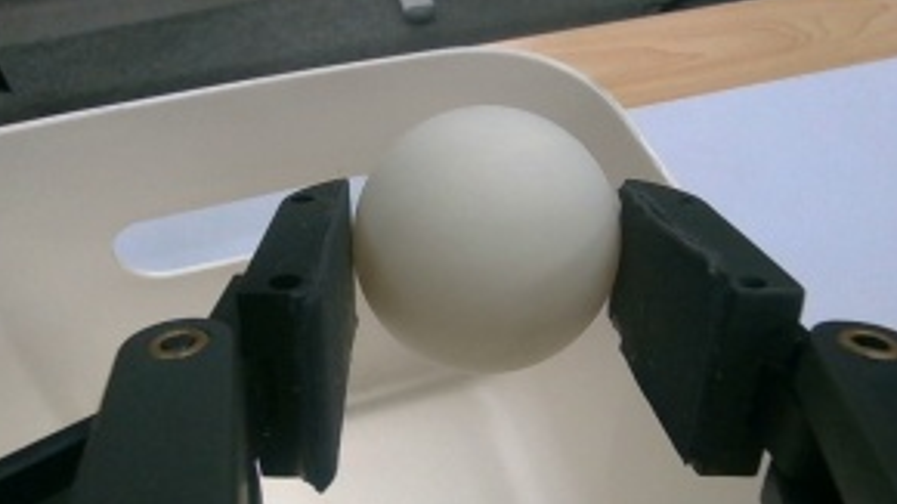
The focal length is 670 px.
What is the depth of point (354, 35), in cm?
146.6
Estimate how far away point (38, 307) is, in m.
0.188
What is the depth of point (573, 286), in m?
0.104
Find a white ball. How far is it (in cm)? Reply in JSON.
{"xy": [484, 276], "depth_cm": 10.0}
